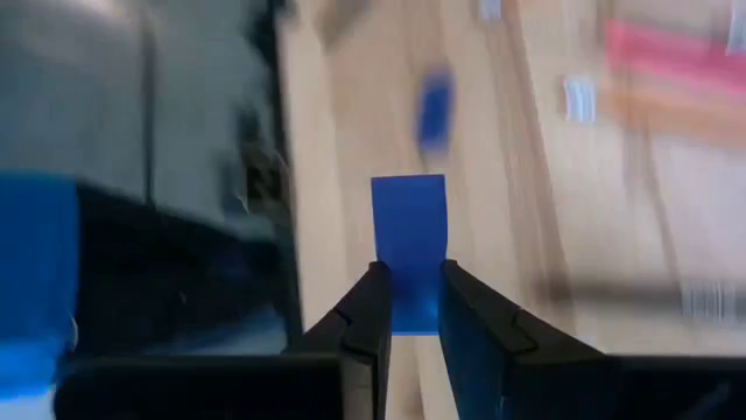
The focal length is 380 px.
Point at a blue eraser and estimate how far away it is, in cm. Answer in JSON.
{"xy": [410, 215], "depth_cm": 9.9}
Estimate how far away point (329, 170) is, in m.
0.283
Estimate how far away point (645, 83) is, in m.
0.187
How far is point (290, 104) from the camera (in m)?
0.308
